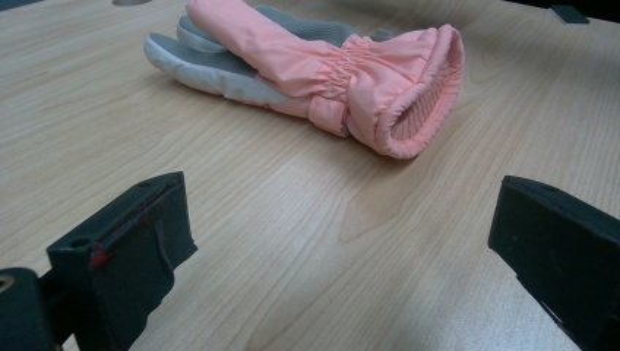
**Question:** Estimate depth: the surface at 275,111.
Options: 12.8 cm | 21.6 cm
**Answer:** 21.6 cm

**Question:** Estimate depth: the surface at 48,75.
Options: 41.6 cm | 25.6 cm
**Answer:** 25.6 cm

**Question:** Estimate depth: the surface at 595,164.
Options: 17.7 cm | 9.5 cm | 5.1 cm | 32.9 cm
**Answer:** 17.7 cm

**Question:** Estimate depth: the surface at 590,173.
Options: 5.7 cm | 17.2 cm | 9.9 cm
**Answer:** 17.2 cm

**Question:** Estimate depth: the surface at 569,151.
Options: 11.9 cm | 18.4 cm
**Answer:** 18.4 cm

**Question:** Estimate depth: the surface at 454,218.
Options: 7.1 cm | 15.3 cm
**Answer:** 15.3 cm

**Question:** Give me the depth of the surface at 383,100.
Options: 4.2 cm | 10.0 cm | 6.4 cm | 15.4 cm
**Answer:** 15.4 cm

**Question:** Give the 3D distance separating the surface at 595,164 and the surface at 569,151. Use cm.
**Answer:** 1.4 cm

